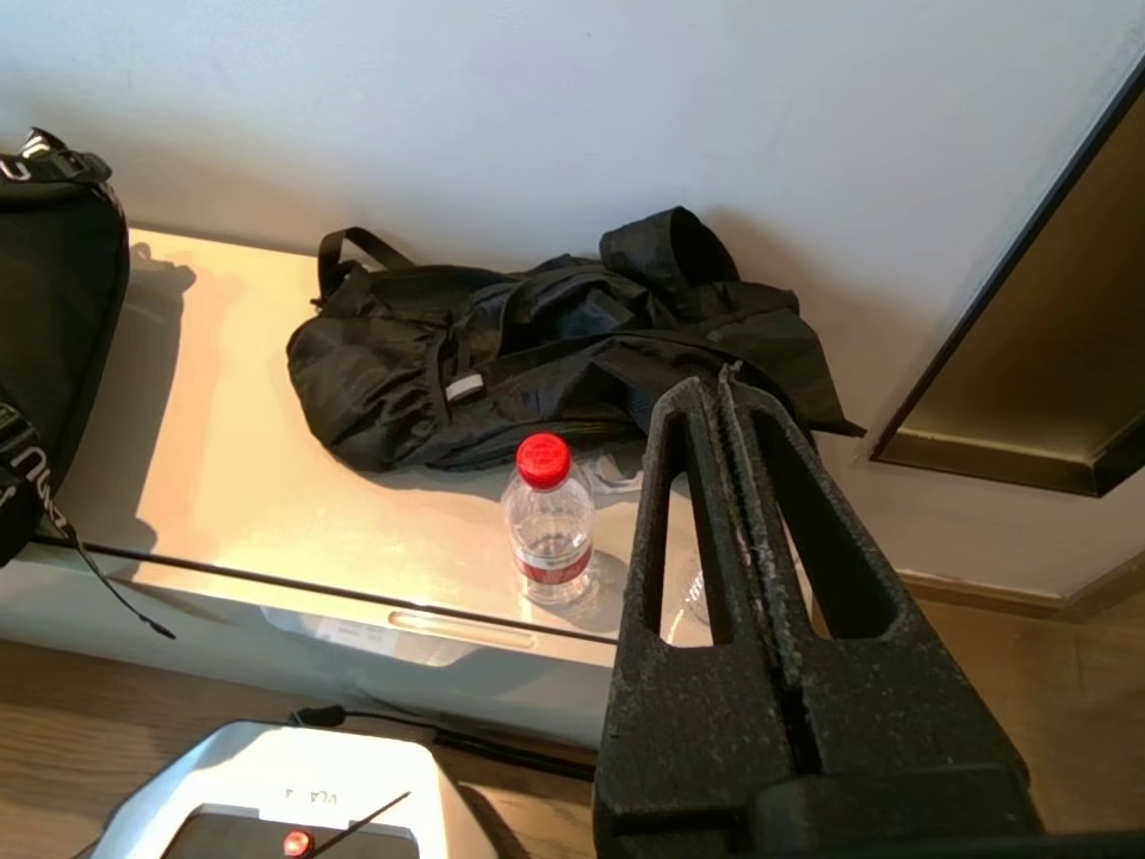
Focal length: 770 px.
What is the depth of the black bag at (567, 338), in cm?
65.3
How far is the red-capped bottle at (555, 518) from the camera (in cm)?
50.4
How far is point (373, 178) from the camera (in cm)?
69.4
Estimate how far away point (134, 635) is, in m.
0.860
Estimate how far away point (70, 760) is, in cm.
122.2
